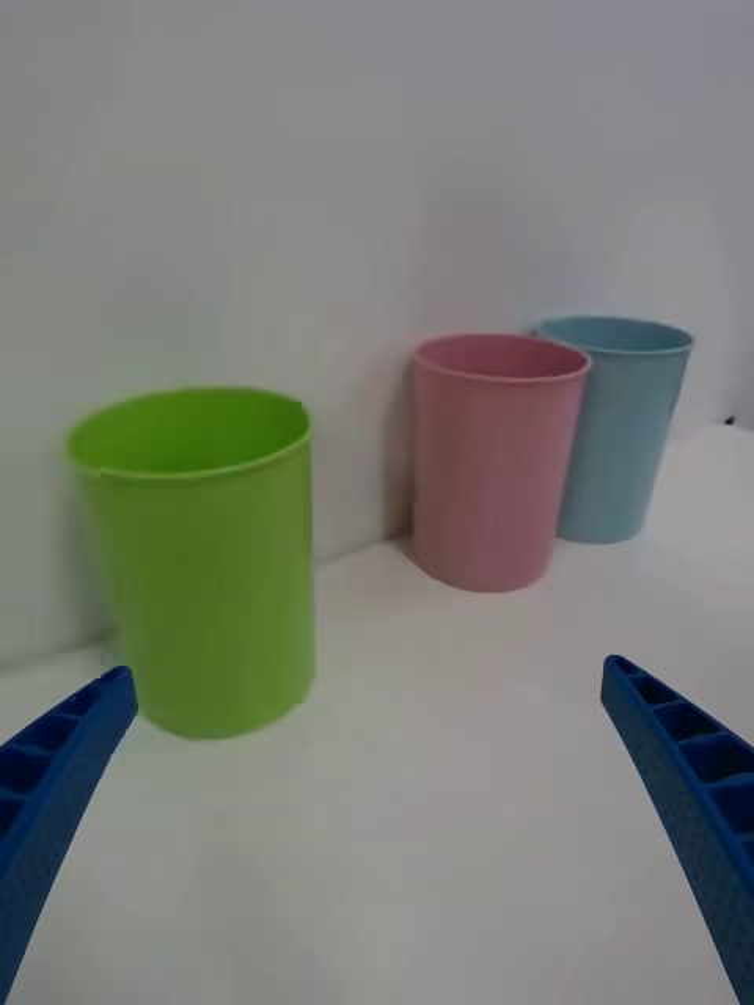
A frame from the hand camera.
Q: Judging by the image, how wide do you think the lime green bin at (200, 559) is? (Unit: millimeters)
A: 143
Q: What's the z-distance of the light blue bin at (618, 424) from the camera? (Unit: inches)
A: 24.5
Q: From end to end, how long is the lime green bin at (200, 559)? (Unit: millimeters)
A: 262
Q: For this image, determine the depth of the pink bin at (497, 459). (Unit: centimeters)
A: 54.9
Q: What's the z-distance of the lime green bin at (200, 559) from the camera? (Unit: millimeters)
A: 377
